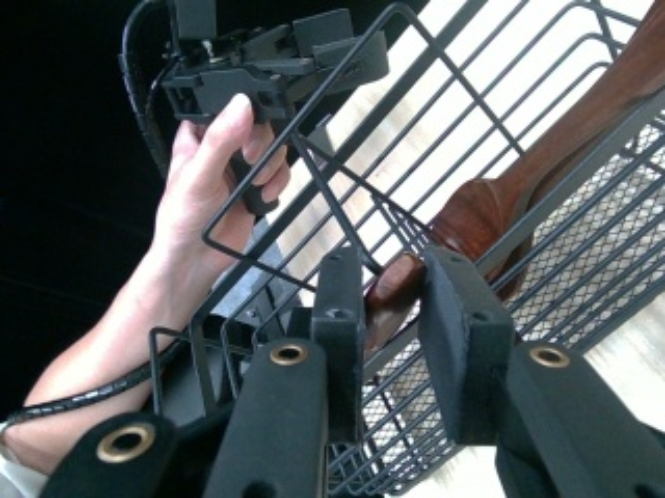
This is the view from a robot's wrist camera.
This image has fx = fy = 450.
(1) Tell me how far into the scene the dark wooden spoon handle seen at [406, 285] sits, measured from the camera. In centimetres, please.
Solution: Approx. 10 cm.
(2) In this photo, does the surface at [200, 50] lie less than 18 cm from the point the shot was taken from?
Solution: No.
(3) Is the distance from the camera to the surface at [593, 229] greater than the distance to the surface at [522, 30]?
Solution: No.
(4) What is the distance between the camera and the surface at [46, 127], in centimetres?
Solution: Approx. 92 cm.
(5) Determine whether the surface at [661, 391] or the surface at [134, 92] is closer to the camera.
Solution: The surface at [661, 391].
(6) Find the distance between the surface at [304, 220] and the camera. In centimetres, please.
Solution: Approx. 40 cm.
